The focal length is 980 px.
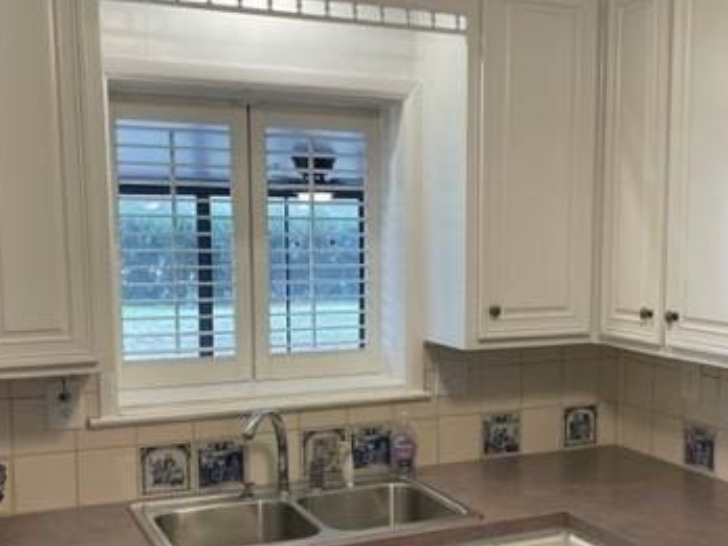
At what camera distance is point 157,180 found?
2.72m

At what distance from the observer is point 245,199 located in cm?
280

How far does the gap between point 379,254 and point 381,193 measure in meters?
0.18

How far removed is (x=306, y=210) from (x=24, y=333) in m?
0.94

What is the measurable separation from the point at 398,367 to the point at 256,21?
1053 millimetres

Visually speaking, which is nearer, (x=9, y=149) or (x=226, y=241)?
(x=9, y=149)

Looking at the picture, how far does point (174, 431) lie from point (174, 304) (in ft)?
1.19

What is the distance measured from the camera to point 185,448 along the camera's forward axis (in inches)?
102

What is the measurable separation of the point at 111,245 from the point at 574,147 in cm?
125

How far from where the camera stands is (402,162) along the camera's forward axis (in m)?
2.90

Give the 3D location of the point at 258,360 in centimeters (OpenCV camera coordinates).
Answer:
(-30, 25, 283)

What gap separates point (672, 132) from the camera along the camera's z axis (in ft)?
8.04

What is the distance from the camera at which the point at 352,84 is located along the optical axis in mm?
2808

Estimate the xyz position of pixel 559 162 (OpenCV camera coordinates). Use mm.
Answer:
(539, -304, 2697)

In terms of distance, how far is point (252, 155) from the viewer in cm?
281

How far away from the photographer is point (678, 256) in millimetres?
2427

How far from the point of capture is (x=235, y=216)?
279cm

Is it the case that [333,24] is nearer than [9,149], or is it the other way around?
[9,149]

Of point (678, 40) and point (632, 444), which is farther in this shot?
point (632, 444)

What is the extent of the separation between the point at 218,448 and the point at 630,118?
1.41 metres

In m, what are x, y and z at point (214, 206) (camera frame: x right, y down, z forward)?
(-0.41, -0.18, 2.78)
